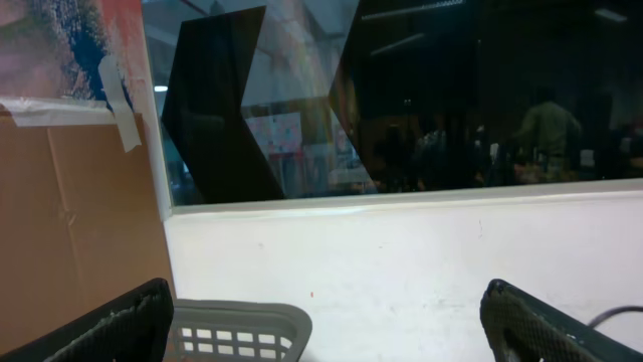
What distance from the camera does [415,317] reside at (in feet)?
2.235

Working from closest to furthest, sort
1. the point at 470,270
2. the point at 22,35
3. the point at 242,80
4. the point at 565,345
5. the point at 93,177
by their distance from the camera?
the point at 565,345, the point at 22,35, the point at 93,177, the point at 470,270, the point at 242,80

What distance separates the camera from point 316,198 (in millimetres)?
726

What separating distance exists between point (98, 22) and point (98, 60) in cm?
7.7

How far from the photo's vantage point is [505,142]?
0.637 m

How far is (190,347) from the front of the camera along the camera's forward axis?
501 millimetres

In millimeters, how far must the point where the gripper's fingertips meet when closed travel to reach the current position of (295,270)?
646

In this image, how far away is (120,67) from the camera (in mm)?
671

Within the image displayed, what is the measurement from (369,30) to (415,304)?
22.29 inches

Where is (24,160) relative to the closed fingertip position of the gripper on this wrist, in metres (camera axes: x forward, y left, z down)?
(0.388, 0.447, -0.065)

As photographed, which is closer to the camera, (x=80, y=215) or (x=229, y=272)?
(x=80, y=215)

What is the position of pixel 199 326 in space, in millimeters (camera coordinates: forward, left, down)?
(480, 184, 215)

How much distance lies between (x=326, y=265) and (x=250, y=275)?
7.00 inches

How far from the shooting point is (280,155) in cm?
72.9

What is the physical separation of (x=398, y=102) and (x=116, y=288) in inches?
25.97

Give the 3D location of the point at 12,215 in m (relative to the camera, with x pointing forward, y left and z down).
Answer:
(0.462, 0.445, 0.049)

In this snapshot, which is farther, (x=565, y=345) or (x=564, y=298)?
(x=564, y=298)

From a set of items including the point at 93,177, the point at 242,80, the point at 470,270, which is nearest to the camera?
the point at 93,177

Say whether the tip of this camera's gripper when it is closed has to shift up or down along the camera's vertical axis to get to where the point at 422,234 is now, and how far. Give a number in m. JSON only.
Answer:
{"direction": "down", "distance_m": 0.074}

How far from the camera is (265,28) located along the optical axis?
68.9 cm

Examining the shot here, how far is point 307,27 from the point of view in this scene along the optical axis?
67.2 cm

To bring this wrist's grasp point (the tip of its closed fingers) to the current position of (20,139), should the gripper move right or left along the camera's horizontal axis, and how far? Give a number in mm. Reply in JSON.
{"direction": "left", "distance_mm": 449}

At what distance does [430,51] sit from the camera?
0.636 metres

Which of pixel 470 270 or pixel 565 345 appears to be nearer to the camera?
pixel 565 345

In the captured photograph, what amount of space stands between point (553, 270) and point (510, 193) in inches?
6.51

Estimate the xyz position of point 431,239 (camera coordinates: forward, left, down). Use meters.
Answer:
(0.652, -0.216, 0.117)

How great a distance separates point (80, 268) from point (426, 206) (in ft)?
2.079
